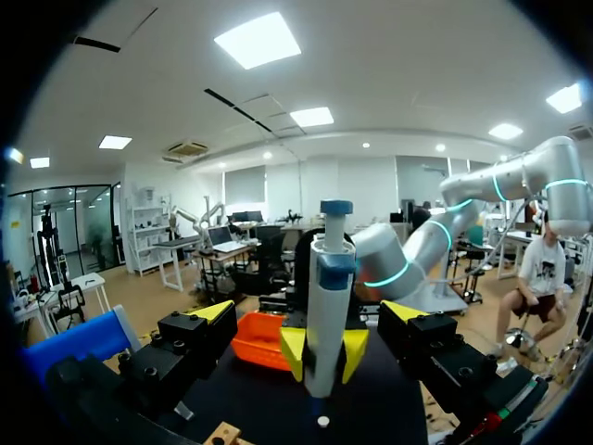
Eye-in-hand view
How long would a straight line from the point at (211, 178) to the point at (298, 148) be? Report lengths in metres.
3.37
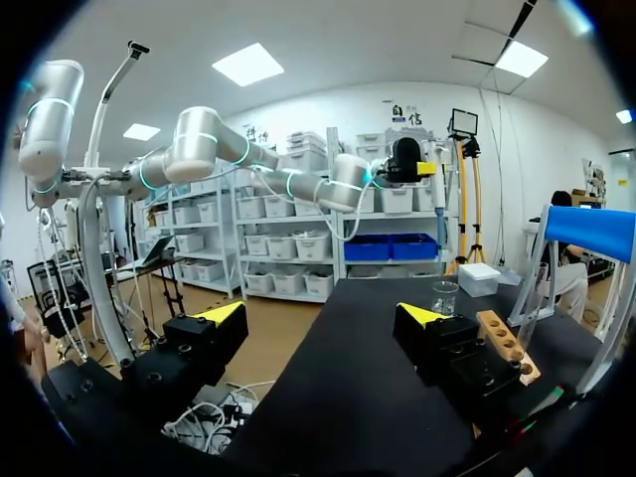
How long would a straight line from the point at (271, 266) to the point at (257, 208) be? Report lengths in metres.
0.78
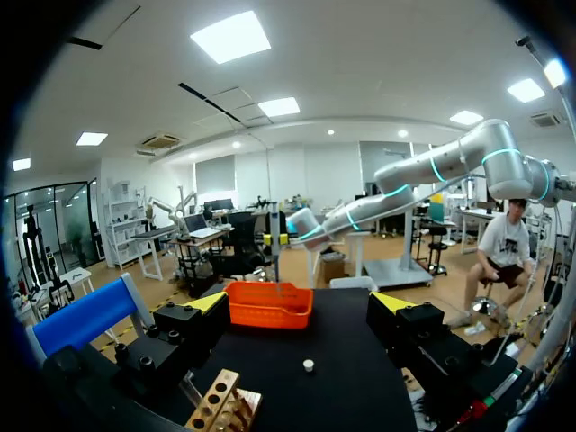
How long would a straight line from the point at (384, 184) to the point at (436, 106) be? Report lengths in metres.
3.31
